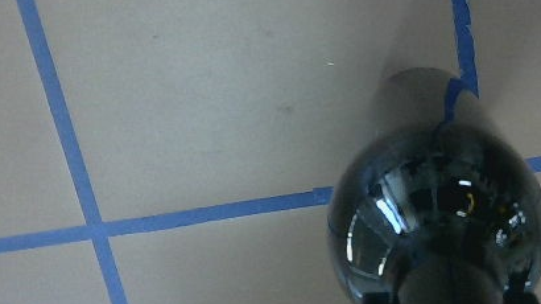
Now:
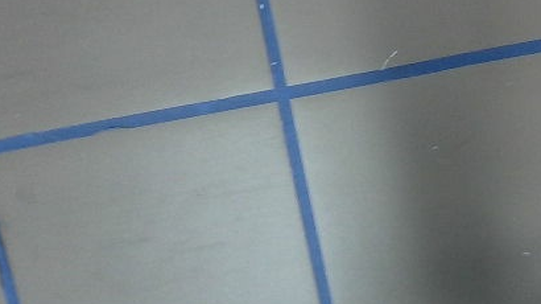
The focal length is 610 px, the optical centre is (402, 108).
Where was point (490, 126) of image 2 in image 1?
out of view
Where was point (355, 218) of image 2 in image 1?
[92, 7]
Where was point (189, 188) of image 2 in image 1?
out of view
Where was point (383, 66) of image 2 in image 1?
out of view
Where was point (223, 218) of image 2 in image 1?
out of view
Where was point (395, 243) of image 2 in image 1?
[149, 44]
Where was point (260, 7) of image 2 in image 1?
out of view
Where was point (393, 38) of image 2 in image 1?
out of view
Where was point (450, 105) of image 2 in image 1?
out of view
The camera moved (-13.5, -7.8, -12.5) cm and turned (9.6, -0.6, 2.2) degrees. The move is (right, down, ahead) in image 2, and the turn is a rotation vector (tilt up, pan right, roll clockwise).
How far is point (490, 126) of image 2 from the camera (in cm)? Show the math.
Same point in image 1: out of view, so can't triangulate
Estimated depth ≈ 46.8 cm
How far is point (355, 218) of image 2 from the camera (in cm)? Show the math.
Same point in image 1: (92, 7)
Lens distortion: small
Without the rotation = (92, 7) rotated by (-9.6, 0.6, -2.2) degrees = (102, 122)
Shift in x = 102 - 355 = -253 px
Pixels from centre = 102 - 402 = -300 px
Depth = (focal length * move right - pixels from centre * move ahead) / shift = (610 * (-13.5) - (-300) * (-12.5)) / (-253) = (-8235 - 3750) / (-253) = -11985 / (-253) = 47.4 cm
